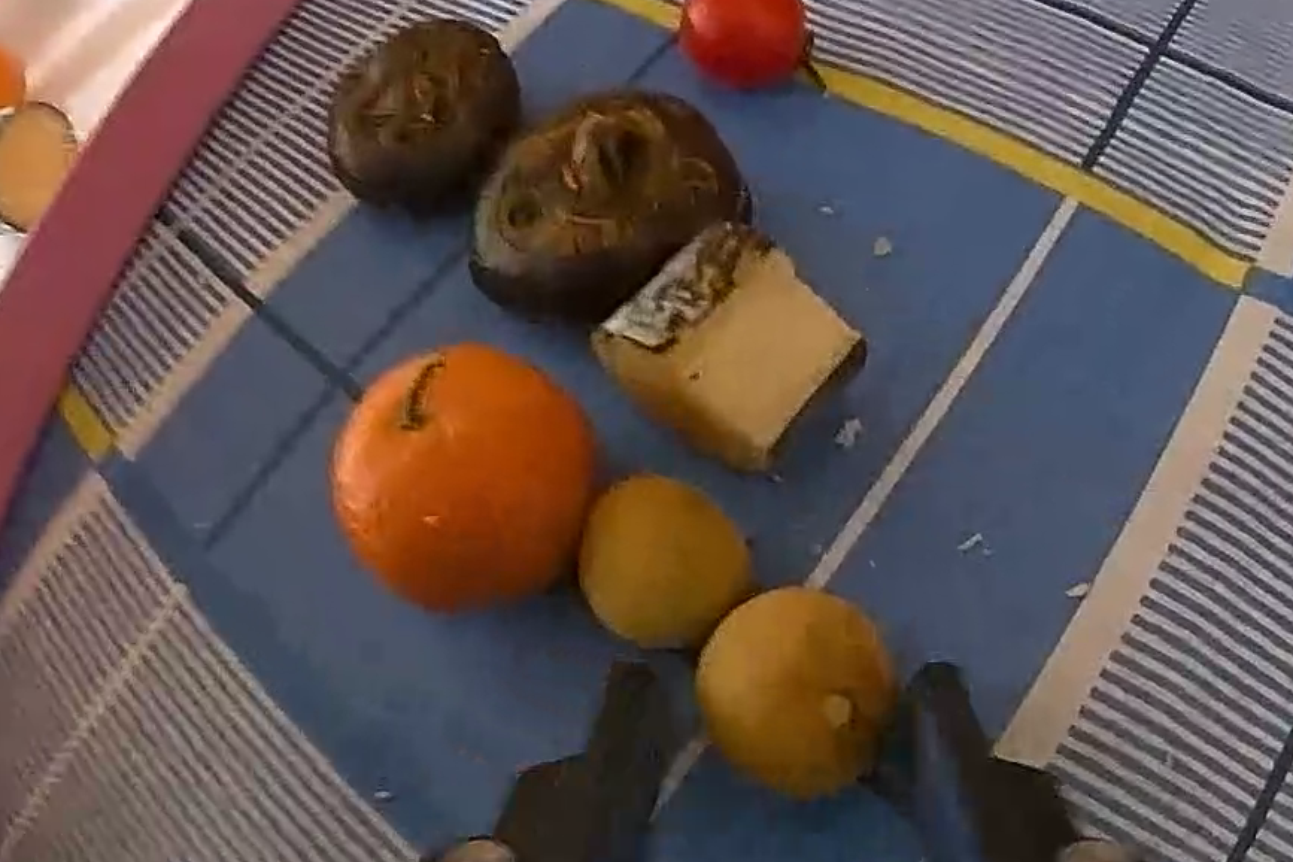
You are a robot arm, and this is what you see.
If the small tan round fruit @ x=789, y=677 and the orange @ x=467, y=461 were both pushed rightward across the camera's view, which of the orange @ x=467, y=461 or the small tan round fruit @ x=789, y=677 would be in the lead?
(a) the orange
(b) the small tan round fruit

(b) the small tan round fruit

Starting at the red fruit @ x=740, y=24 in the picture, which horizontal direction leads away from the orange @ x=467, y=461, right or left?
(a) right
(b) left

(a) right

If someone wrongly assumed the small tan round fruit @ x=789, y=677 and the red fruit @ x=740, y=24 were equally far from the camera, would they overestimate or underestimate how big the red fruit @ x=740, y=24 is compared with the small tan round fruit @ x=789, y=677?
(a) overestimate
(b) underestimate

(b) underestimate

